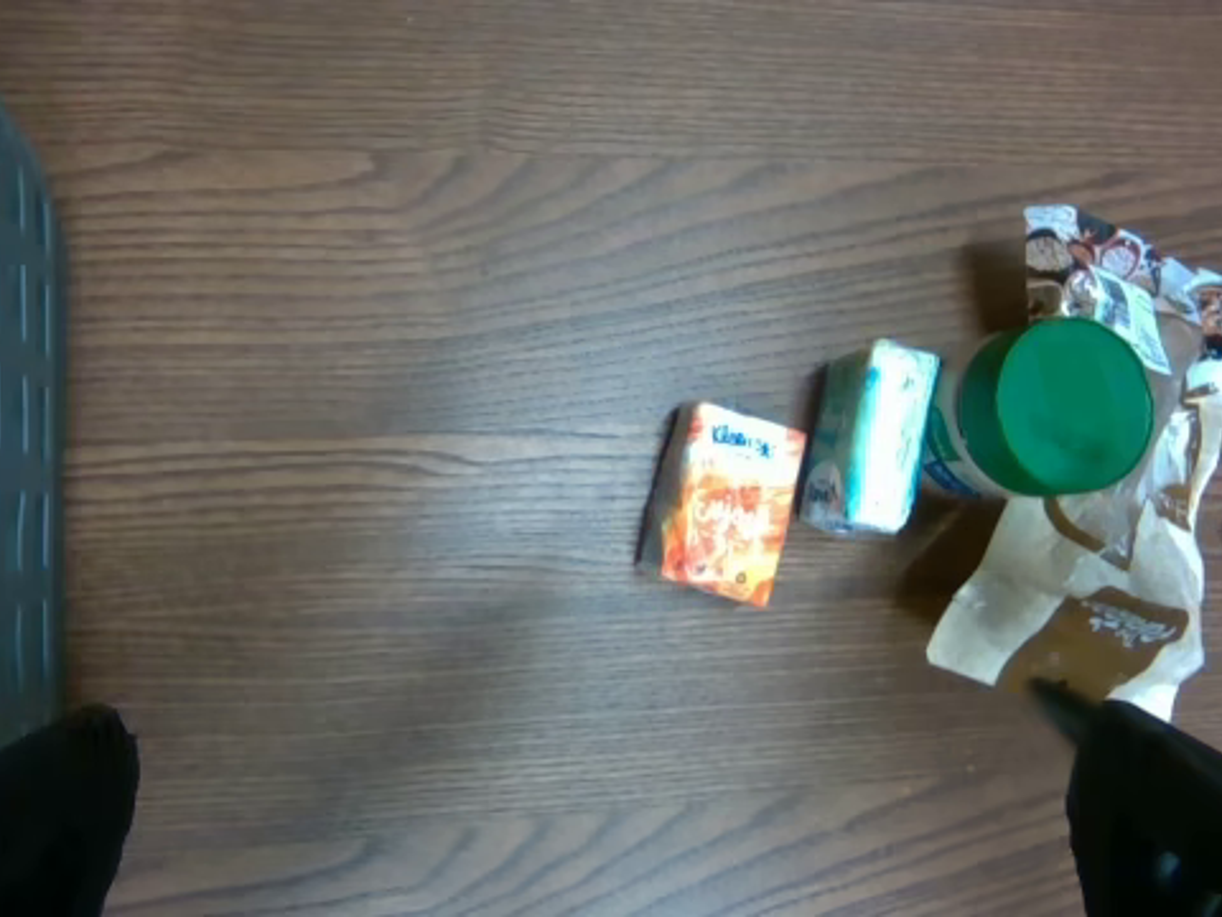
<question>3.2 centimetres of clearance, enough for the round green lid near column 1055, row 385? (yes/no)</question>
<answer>No</answer>
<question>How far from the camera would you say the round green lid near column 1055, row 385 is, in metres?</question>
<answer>Around 0.300 metres</answer>
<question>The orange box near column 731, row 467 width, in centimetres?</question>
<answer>Around 5.5 centimetres</answer>
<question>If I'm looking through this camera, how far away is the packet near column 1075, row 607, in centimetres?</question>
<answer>Around 34.5 centimetres</answer>
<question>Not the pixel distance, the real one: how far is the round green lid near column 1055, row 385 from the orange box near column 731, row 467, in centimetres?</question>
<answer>Around 12.1 centimetres</answer>
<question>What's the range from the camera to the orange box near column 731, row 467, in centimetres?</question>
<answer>Around 33.7 centimetres</answer>
